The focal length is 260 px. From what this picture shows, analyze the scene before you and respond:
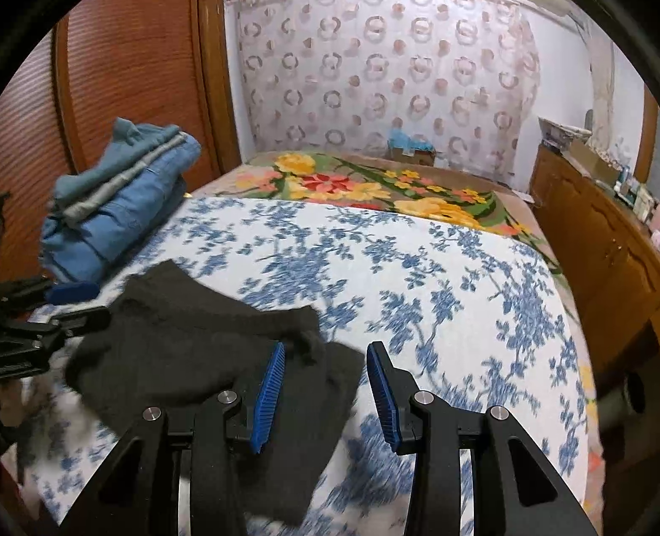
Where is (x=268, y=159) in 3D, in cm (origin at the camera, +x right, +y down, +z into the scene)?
(-31.3, -56.8, 126.5)

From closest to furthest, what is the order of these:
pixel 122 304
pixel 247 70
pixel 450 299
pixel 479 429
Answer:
pixel 479 429, pixel 122 304, pixel 450 299, pixel 247 70

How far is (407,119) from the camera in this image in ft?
5.342

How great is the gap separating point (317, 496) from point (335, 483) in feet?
0.043

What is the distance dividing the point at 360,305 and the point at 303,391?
92mm

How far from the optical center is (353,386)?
0.155 m

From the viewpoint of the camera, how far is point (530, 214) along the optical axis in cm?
95.1

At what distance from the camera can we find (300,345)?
0.161 metres

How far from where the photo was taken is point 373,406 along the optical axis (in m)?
0.150

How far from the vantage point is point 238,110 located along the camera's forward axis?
1.865 metres

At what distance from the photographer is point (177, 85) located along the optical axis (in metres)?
0.794

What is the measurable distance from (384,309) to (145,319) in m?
0.196

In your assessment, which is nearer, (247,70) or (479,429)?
(479,429)

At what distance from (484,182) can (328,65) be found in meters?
1.349

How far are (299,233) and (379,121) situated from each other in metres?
1.796

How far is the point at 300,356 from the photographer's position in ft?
0.522

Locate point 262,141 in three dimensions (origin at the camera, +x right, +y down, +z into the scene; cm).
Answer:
(-57.8, -111.4, 206.1)

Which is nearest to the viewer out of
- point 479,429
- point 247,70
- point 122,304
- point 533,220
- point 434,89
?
point 479,429

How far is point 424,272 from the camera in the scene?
0.243 metres

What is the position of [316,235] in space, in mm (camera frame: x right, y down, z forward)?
(-15, -36, 290)

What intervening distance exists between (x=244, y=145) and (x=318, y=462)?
2418 mm

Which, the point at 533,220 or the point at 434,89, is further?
the point at 434,89

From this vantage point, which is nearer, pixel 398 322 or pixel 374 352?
pixel 374 352
